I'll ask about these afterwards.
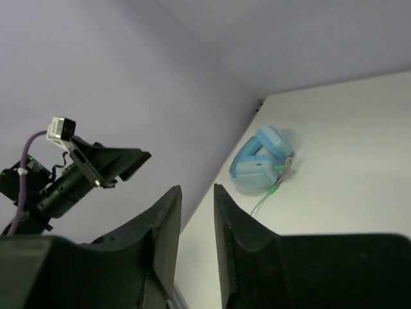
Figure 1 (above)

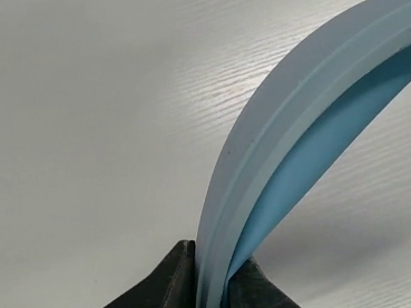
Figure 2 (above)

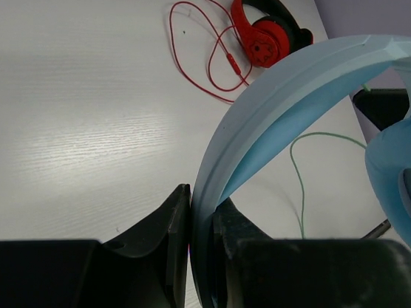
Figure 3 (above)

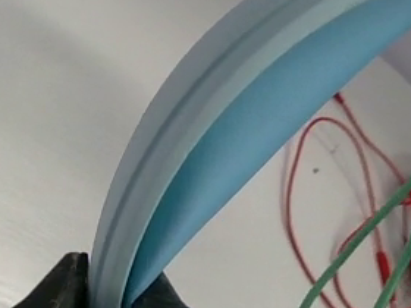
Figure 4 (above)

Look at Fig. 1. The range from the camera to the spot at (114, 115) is 0.795 m.
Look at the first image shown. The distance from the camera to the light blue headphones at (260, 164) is 0.594 m.
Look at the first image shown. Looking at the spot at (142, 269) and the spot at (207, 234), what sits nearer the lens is the spot at (142, 269).
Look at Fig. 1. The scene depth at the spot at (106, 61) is 0.770 m.
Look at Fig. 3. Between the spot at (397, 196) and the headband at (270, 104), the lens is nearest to the headband at (270, 104).
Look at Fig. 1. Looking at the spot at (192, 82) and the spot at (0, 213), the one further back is the spot at (192, 82).
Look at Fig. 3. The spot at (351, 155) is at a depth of 0.681 m.
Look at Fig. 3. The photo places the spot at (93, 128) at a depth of 0.362 m.
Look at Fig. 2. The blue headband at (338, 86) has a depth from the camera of 0.101 m.
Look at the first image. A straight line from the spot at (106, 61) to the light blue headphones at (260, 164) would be 0.558 m long.
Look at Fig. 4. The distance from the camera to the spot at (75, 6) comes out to 0.373 m.
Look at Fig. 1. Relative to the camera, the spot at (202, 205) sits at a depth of 0.844 m.
